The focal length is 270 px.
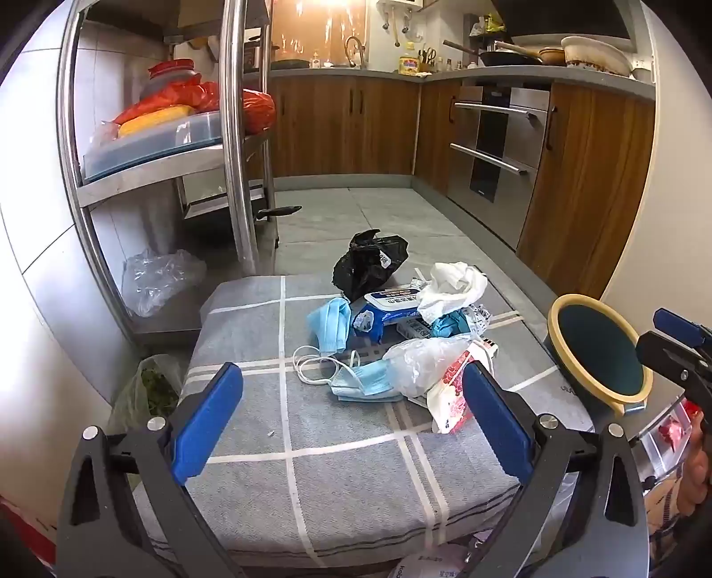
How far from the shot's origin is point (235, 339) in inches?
13.78

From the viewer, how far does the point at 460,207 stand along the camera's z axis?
1.210 m

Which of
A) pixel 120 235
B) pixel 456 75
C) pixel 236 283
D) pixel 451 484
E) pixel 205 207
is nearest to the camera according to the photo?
pixel 451 484

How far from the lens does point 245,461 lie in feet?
0.716

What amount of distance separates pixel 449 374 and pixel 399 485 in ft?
0.388

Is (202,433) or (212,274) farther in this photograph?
(212,274)

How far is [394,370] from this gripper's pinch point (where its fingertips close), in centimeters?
13.2

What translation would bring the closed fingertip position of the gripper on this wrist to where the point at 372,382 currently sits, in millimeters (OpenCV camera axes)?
(22, 63, 154)

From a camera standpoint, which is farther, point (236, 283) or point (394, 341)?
point (236, 283)

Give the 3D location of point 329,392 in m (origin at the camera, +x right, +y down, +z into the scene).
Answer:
(-0.026, 0.115, 0.297)

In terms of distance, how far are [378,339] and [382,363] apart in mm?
32

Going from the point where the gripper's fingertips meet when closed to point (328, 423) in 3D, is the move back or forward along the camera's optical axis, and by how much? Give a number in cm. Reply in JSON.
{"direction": "forward", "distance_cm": 13.4}

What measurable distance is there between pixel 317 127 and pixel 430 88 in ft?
2.341

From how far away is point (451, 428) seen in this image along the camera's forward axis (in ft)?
0.791

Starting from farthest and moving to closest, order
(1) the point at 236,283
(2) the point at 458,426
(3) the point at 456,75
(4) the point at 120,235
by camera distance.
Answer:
(3) the point at 456,75
(4) the point at 120,235
(1) the point at 236,283
(2) the point at 458,426

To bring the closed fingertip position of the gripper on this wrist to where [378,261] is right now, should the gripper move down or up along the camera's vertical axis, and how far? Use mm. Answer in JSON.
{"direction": "up", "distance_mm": 78}

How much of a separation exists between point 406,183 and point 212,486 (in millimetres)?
1865

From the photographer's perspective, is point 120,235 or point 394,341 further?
point 120,235

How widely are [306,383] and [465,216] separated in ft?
3.770

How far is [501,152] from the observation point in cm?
83.4

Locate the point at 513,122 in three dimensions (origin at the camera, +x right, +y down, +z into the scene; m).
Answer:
(0.578, -0.607, 0.716)

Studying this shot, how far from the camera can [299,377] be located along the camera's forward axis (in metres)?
0.310

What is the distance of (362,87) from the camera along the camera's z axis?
50.73 inches

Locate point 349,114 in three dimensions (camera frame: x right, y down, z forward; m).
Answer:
(-0.015, -1.057, 1.389)

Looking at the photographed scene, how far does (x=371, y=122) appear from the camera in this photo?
1.437m

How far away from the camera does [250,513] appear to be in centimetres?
17.4

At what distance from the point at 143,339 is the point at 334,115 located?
1501 mm
